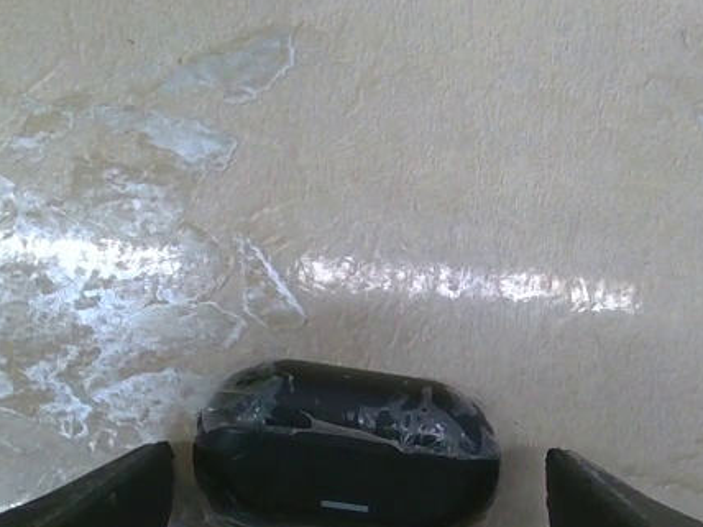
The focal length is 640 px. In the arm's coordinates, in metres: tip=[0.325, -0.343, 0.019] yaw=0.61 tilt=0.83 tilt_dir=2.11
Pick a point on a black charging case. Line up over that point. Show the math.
Black charging case: at (321, 453)
Going straight down, the gripper lands at: (356, 465)
Error right in the image ≈ -0.007 m
Error up in the image ≈ 0.005 m
Image right, in the arm's axes = (cos(yaw), sin(yaw)) = (cos(0.61), sin(0.61)) = (0.820, 0.573)
Image up, in the arm's axes = (-sin(yaw), cos(yaw)) = (-0.573, 0.820)
Move = error right × image right + error up × image up = -0.007 × (0.820, 0.573) + 0.005 × (-0.573, 0.820) = (-0.009, 0.000) m
Goal = tip + move = (0.325, -0.343) + (-0.009, 0.000) = (0.316, -0.343) m
Length of the move = √((-0.009)² + 0.000²) = 0.009 m
Lined up already (within 0.02 m)? 0.009 < 0.02, so yes
